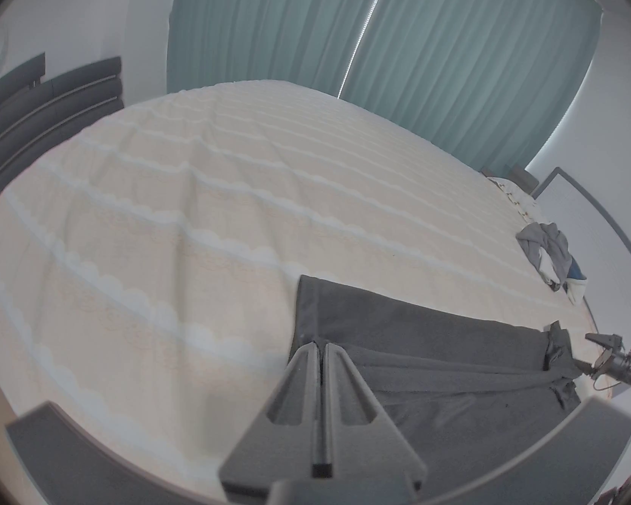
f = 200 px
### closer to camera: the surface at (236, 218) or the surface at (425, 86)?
That would be the surface at (236, 218).

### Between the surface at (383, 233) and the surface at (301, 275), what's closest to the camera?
Should be the surface at (301, 275).

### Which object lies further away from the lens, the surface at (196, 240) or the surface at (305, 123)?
The more distant is the surface at (305, 123).

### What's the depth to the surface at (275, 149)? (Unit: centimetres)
Its depth is about 29.2 centimeters.

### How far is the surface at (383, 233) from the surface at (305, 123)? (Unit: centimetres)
It comes to 35.6 centimeters.

